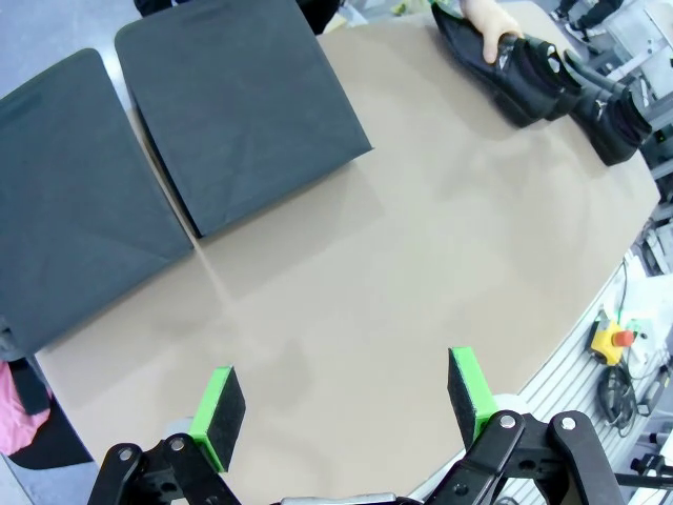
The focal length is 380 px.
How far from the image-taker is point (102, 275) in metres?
0.311

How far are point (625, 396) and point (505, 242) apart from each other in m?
0.586

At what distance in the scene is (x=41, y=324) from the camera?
0.282 m

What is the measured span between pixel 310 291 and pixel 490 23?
0.500m

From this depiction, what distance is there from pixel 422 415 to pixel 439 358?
0.075m

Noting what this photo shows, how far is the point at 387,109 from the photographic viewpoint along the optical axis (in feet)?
1.693

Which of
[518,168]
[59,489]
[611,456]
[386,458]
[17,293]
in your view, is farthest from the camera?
[59,489]

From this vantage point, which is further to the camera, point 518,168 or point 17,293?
point 518,168

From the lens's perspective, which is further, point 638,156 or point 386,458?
point 638,156

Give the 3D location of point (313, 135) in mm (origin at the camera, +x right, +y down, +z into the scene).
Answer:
(-26, -133, 396)

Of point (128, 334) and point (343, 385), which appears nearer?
point (128, 334)

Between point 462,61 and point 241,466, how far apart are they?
26.38 inches

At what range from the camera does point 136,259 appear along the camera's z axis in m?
0.324

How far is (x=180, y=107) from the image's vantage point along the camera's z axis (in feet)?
1.116

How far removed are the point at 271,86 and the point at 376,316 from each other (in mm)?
288

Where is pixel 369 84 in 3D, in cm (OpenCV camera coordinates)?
(4.5, -25.5, 51.7)

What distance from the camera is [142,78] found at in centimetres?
32.1

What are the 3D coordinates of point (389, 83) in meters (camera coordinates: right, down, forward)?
(0.077, -0.264, 0.529)

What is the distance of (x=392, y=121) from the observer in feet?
1.689

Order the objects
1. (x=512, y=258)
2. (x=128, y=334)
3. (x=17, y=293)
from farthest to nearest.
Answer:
(x=512, y=258), (x=128, y=334), (x=17, y=293)

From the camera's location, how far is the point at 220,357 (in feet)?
1.294

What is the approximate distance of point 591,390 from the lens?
69.1 centimetres

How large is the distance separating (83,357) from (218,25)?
39.5 cm
